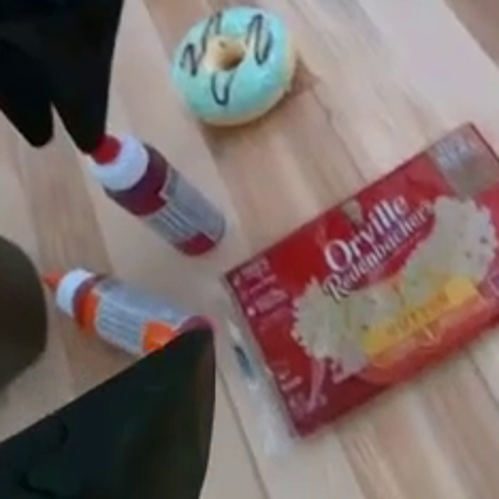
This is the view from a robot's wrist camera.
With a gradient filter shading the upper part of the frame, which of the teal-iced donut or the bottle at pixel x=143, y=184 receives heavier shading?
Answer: the teal-iced donut
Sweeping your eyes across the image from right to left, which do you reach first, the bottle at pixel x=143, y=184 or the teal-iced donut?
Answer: the teal-iced donut
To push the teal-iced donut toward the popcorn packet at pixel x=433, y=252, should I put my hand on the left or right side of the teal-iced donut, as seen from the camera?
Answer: left
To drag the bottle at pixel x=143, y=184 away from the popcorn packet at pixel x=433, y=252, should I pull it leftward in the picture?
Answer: yes
